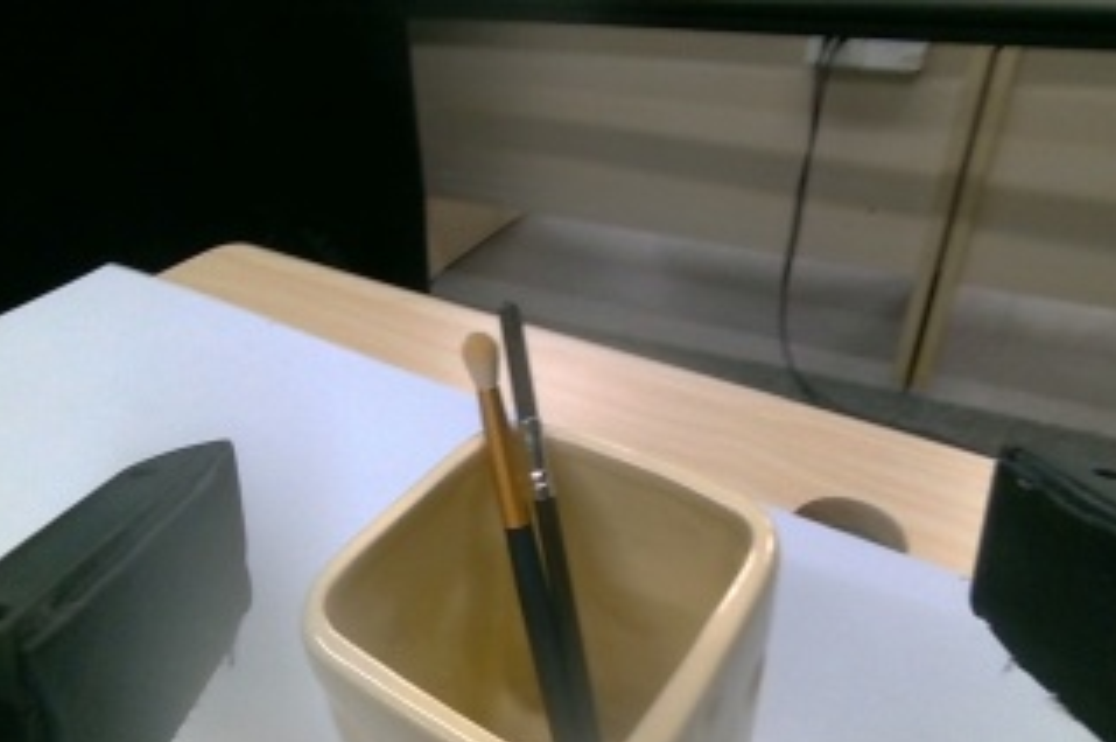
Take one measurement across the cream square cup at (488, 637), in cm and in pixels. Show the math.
Actual size ≈ 9.3 cm
Opposite edges: (306, 637), (764, 637)
Size in the image = 764 - 306 = 458 px
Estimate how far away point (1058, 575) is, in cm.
7.7
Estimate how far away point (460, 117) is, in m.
1.60
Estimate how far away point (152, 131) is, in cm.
94.2
